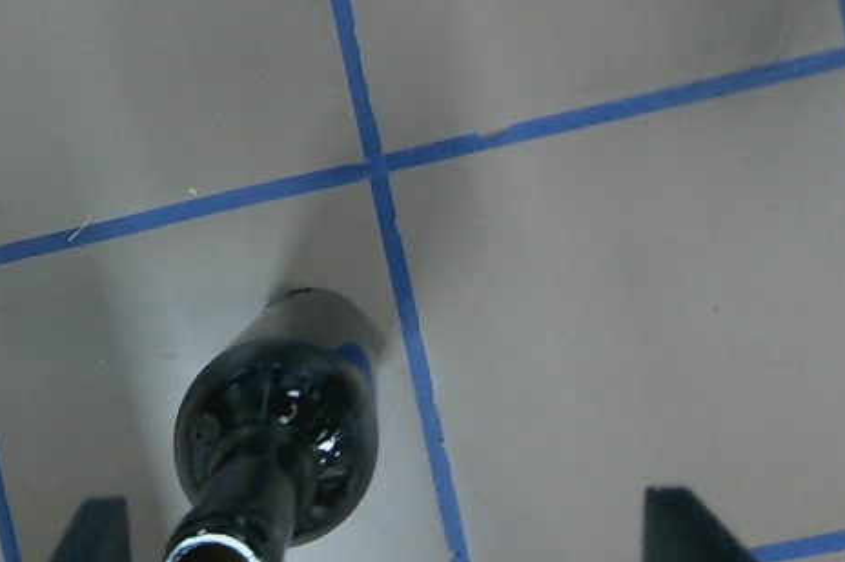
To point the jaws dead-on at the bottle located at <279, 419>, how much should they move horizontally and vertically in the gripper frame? left: 1.0 inches, then down: 1.1 inches
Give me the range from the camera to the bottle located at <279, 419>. 11.4 inches
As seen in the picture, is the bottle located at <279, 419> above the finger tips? yes
